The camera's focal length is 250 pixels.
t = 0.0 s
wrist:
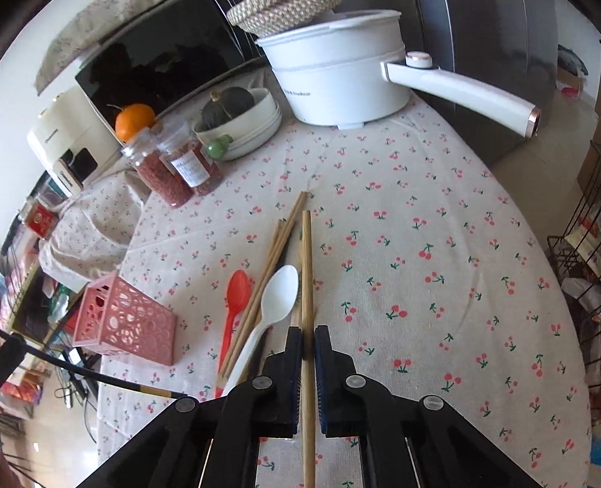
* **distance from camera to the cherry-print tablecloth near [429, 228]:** 23 cm.
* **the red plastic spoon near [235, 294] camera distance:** 25 cm.
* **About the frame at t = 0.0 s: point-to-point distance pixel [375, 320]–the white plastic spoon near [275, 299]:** 9 cm.
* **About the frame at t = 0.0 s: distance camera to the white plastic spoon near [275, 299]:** 22 cm.
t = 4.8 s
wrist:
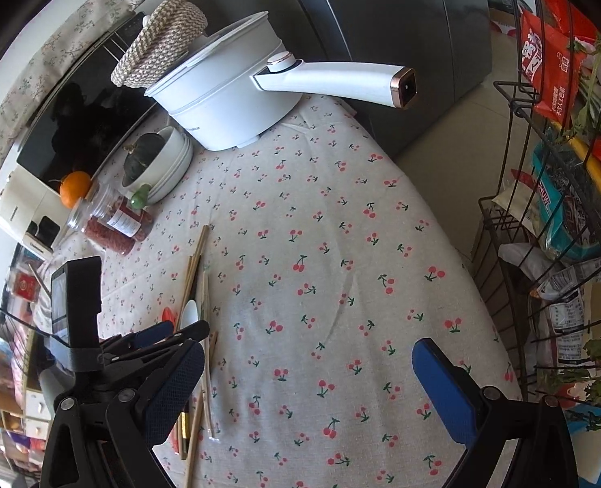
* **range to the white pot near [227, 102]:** 30 cm.
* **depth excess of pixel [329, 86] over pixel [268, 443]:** 5 cm.
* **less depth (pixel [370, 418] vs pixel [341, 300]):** Pixel [370, 418].
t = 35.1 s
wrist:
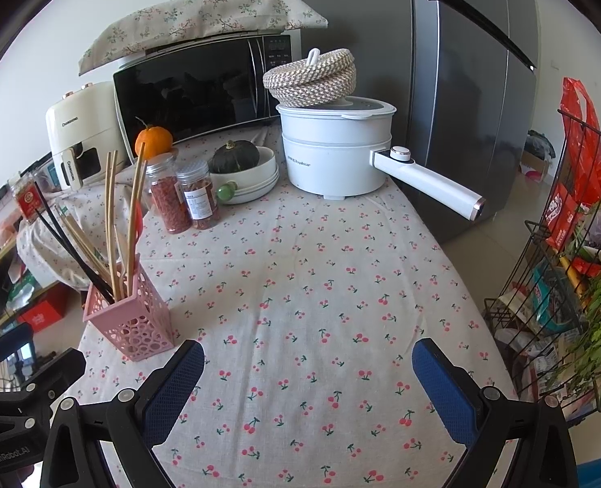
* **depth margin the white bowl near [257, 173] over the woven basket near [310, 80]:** 11 cm.
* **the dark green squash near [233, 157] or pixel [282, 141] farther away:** Pixel [282, 141].
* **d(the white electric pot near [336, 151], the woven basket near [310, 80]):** 13 cm.
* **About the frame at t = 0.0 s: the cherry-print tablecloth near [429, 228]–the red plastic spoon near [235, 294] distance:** 21 cm.
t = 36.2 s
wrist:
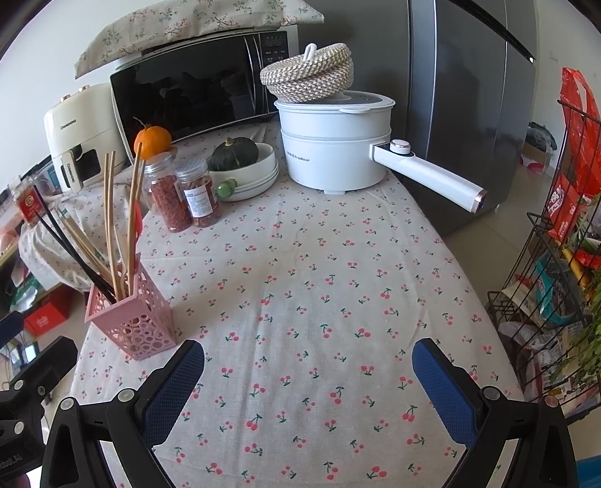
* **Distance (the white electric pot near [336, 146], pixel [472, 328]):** 35 cm.
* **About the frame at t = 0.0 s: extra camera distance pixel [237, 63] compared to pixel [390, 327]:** 27 cm.
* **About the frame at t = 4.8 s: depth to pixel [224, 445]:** 18 cm.
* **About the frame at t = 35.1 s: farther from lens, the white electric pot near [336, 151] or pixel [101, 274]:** The white electric pot near [336, 151].
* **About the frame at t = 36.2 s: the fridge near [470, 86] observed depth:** 43 cm.
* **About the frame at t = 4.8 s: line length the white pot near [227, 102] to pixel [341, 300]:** 30 cm.
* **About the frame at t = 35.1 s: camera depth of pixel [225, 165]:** 46 cm.
